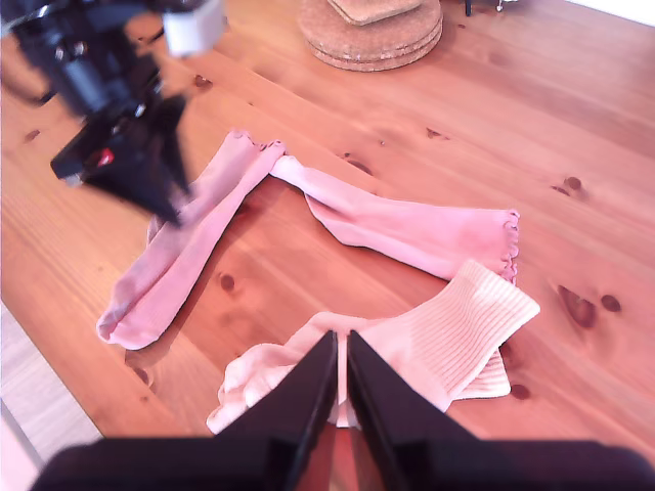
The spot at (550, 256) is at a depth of 39 centimetres.
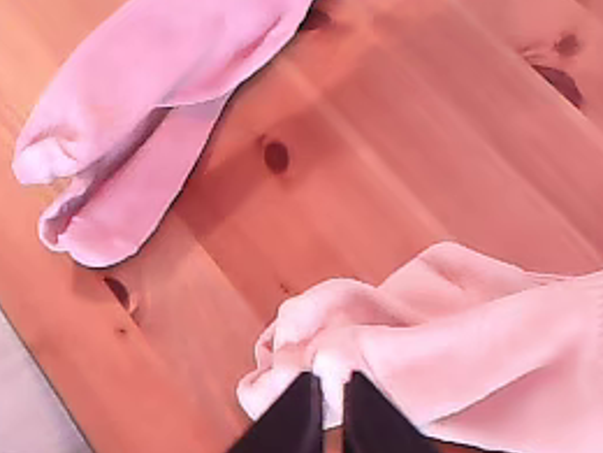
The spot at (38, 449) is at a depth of 122 centimetres.
